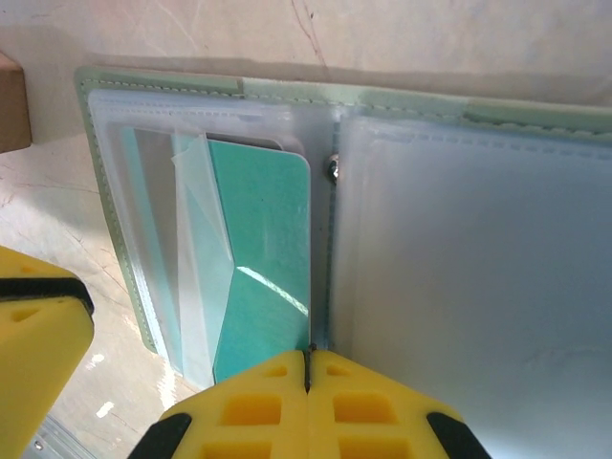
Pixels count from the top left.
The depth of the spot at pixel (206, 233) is 103 mm.
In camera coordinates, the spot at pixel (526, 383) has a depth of 77 mm.
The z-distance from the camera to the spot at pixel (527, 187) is 62 mm.
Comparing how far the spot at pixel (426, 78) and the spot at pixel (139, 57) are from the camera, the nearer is the spot at pixel (426, 78).
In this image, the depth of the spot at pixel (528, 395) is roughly 78 mm.
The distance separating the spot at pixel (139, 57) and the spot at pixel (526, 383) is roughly 116 mm.
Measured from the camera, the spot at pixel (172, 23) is 83 mm away.
